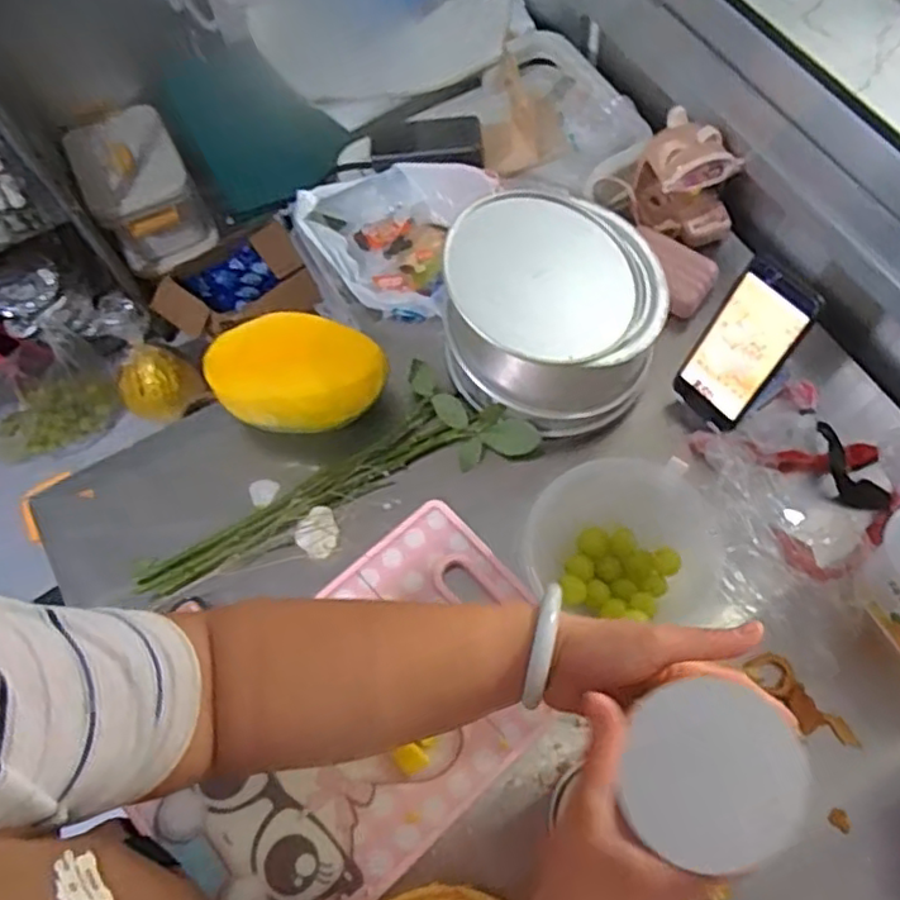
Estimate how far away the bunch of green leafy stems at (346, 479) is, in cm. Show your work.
Edges: (134, 581), (533, 425)
Real size across the line of sight ~ 41.6 cm
Apparent size = sqrt((533 - 134)**2 + (581 - 425)**2) = 428 px
Focal length ~ 750 px
Distance from the camera = focal length * real size / apparent size = 750 * 41.6 / 428 = 72.9 cm
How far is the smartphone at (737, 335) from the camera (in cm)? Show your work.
Edges: (790, 277), (696, 414)
Real size across the line of sight ~ 15.3 cm
Apparent size = sqrt((790 - 696)**2 + (414 - 277)**2) = 166 px
Distance from the camera = focal length * real size / apparent size = 750 * 15.3 / 166 = 69.1 cm
